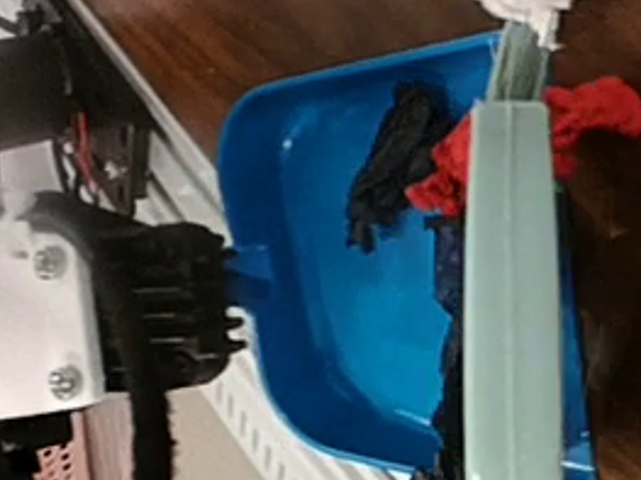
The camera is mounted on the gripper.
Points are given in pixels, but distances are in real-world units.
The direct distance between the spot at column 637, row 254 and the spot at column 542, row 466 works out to 11 centimeters.
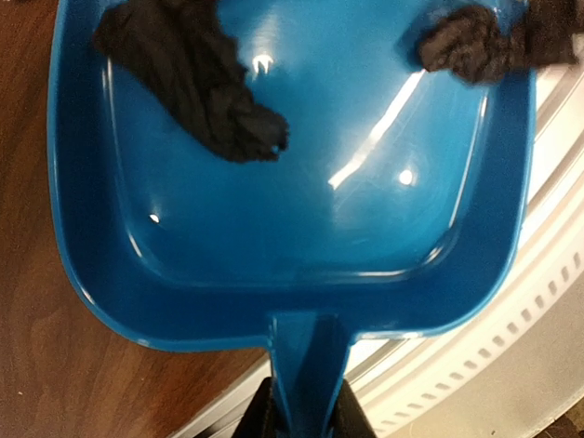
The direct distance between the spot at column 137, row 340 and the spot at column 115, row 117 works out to 6 centimeters.
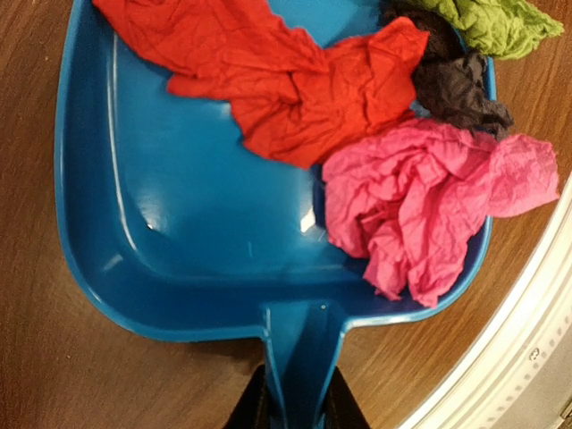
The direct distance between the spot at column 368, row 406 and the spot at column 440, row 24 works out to 16 centimeters.
